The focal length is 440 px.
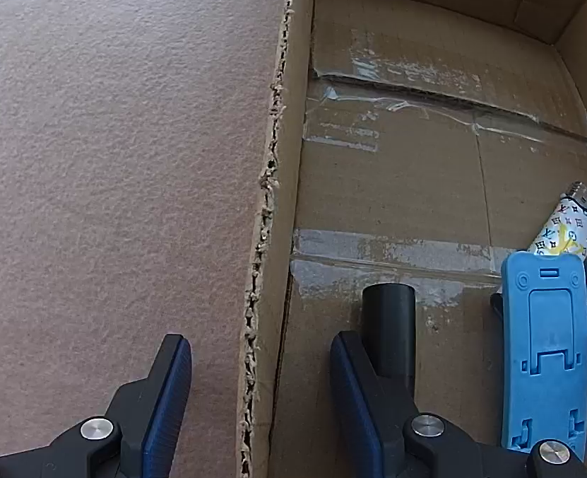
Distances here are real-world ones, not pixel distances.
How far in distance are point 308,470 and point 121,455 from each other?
64mm

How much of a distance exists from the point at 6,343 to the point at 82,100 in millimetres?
103

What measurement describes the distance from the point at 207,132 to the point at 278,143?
3.12 inches

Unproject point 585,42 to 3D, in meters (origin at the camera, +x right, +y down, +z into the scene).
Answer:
(0.169, -0.109, 0.188)

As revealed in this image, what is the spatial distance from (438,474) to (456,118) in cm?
15.2

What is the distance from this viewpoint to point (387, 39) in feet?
0.619

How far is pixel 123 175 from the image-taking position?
0.149 metres

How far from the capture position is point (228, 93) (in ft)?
0.558

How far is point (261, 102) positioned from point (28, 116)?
0.100 meters

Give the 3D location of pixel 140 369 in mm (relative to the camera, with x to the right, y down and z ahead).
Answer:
(-46, 40, 124)

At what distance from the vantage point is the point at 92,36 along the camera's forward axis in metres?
0.176

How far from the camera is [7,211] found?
0.447 ft

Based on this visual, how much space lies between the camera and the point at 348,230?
0.486 ft

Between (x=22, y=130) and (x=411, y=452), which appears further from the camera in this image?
(x=22, y=130)

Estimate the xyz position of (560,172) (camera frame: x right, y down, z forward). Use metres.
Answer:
(0.126, -0.031, 0.175)

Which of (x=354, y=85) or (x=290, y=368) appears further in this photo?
(x=354, y=85)

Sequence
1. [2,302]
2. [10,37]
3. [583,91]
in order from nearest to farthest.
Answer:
[2,302]
[10,37]
[583,91]

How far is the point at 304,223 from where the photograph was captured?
0.147 m

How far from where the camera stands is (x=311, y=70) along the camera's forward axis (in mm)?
173

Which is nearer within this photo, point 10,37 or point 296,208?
point 296,208

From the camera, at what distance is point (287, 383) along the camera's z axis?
0.124 metres

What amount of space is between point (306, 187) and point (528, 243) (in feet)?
0.302

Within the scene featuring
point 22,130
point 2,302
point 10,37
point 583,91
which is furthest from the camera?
point 583,91
